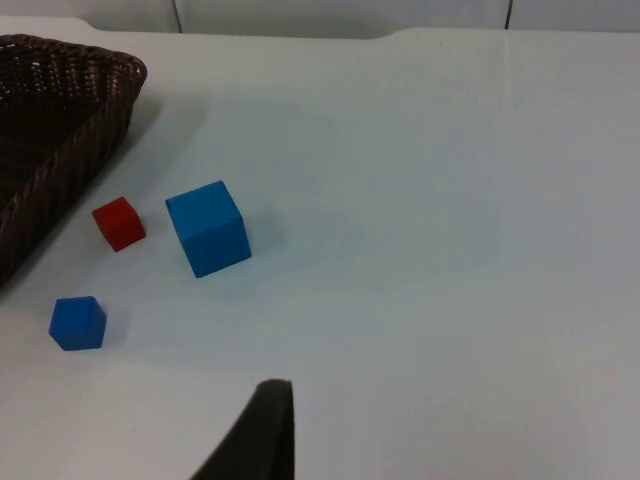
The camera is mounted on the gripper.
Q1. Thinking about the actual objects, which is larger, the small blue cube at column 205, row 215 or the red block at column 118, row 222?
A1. the small blue cube

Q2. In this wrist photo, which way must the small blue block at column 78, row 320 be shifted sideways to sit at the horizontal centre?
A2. right

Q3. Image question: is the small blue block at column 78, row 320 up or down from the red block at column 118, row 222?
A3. down

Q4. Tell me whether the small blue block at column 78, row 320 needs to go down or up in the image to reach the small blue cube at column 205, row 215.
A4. up

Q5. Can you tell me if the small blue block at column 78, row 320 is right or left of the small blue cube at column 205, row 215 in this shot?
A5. left

